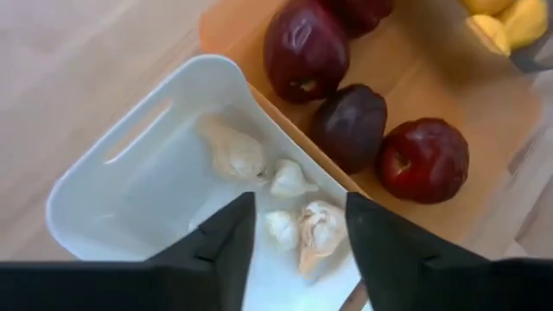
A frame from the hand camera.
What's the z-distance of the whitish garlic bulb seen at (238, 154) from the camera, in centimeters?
It's 21.2 centimeters away.

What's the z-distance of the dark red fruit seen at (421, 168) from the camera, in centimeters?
It's 21.9 centimeters away.

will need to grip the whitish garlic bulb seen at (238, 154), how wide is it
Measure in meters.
Somewhere near 0.036 meters.

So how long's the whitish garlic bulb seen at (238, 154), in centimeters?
About 6.5 centimeters.

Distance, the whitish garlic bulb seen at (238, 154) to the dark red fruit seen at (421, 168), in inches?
The distance is about 5.6 inches.

